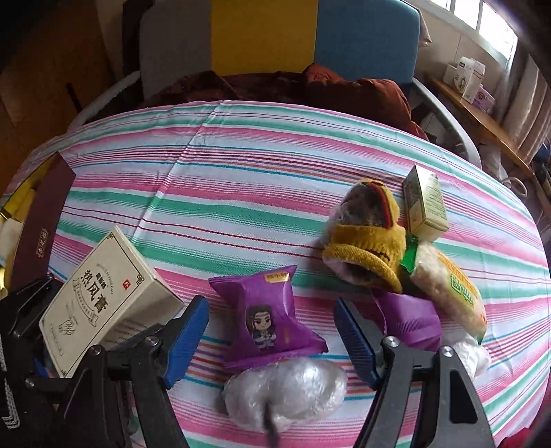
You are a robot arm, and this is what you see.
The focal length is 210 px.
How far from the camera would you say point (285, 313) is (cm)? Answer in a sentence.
Point (285, 313) lies at roughly 10.6 cm from the camera.
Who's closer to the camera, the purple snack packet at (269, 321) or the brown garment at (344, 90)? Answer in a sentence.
Between the purple snack packet at (269, 321) and the brown garment at (344, 90), the one more in the foreground is the purple snack packet.
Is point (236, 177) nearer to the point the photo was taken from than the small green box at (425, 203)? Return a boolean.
false
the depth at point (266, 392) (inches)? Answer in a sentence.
The camera is separated from point (266, 392) by 3.4 in.
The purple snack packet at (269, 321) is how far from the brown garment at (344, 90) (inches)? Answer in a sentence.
A straight line from the brown garment at (344, 90) to the purple snack packet at (269, 321) would be 15.6 in long.
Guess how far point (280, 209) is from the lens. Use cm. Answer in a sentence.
Relative to the camera, point (280, 209) sits at a depth of 17.5 cm.
